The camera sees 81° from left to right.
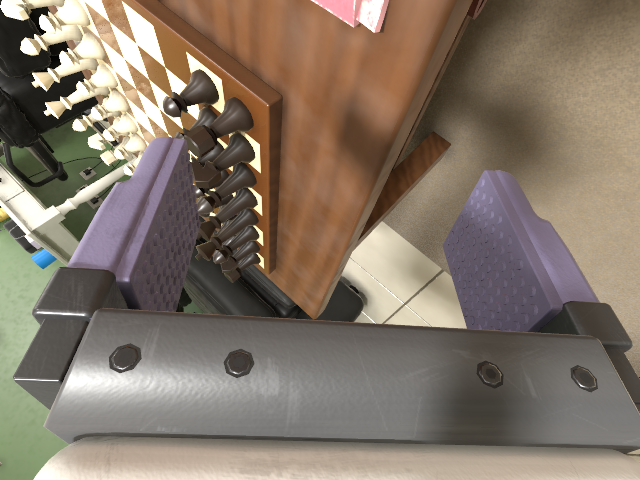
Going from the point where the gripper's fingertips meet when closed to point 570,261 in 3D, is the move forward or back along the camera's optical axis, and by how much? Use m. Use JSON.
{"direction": "back", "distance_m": 0.034}

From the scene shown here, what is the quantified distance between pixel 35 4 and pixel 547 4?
0.599m

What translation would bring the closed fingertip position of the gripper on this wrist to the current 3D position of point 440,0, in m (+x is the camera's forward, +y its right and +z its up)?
(0.026, 0.046, 0.086)

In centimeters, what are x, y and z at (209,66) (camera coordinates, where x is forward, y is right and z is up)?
(28.6, -8.4, 13.2)

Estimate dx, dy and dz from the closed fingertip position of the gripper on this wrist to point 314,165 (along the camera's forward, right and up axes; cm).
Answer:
(17.7, -0.9, 4.7)

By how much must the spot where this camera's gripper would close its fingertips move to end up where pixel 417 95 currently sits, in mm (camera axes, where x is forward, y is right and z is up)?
(75, 49, 65)

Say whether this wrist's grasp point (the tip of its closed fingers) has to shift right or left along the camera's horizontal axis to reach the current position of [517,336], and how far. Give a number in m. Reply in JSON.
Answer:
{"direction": "right", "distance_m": 0.033}

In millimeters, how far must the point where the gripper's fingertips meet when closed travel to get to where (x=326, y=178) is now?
182

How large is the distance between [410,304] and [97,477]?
52.00 inches

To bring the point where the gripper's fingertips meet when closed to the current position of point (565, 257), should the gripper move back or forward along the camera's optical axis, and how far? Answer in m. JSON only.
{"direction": "back", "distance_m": 0.033}

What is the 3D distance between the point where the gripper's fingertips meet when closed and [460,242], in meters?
0.048

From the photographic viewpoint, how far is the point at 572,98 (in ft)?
1.780

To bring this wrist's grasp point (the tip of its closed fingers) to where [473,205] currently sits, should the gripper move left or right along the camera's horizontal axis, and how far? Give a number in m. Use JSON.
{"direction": "right", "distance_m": 0.047}

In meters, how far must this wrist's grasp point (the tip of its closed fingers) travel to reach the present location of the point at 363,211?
0.184

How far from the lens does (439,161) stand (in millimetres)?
790

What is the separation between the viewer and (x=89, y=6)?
36.4 cm

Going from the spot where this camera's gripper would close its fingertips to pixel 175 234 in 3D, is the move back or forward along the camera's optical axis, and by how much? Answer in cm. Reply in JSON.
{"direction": "back", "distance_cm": 2.4}

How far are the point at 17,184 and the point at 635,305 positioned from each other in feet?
8.042

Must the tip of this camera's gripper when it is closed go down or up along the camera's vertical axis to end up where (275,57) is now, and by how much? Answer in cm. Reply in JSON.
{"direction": "up", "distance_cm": 10.8}

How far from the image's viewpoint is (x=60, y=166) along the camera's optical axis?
2161mm
